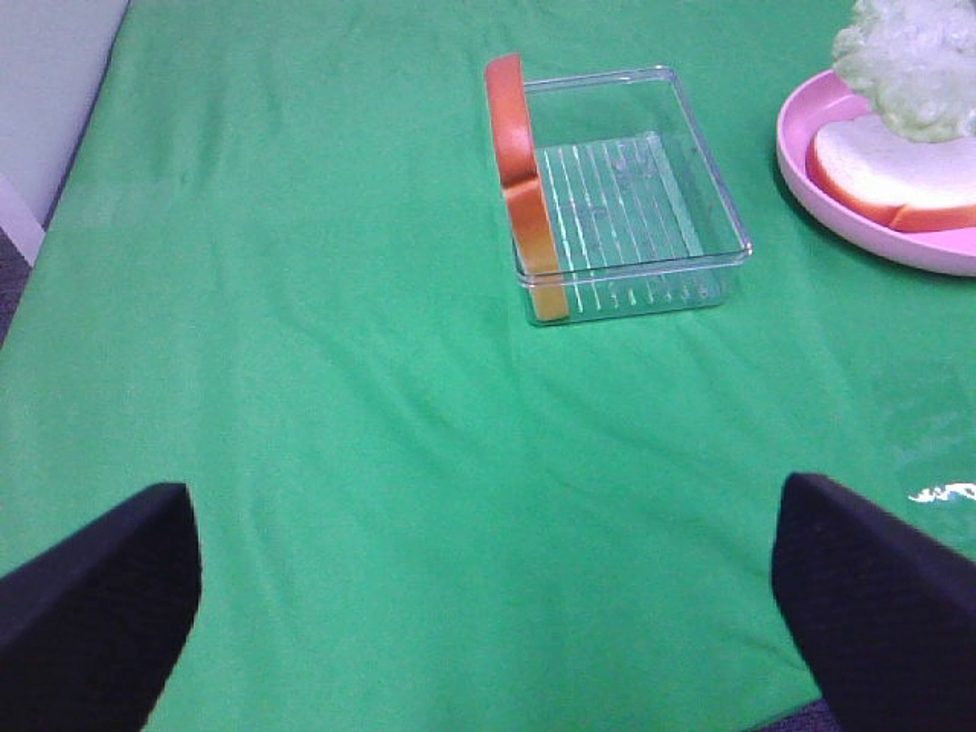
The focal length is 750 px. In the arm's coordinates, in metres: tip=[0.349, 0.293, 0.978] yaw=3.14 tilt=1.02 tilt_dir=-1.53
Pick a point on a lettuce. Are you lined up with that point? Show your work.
Lettuce: pixel (906, 54)
Where the gripper would land, going straight down: below the picture
Gap right in the picture ~ 0.223 m
Gap up in the picture ~ 0.322 m
Picture right, in the arm's axes = (cos(yaw), sin(yaw)) = (cos(3.14), sin(3.14)) = (-1.000, 0.002)
Picture up, in the arm's axes = (-sin(yaw), cos(yaw)) = (-0.002, -1.000)
Move = gap right * picture right + gap up * picture up = 0.223 * (-1.000, 0.002) + 0.322 * (-0.002, -1.000) = (-0.224, -0.322) m
New position = tip + move = (0.349, 0.293) + (-0.224, -0.322) = (0.125, -0.029) m
Length of the move = sqrt((-0.224)**2 + (-0.322)**2) = 0.392 m
Lined up (within 0.02 m)? 0.392 >= 0.02, so no
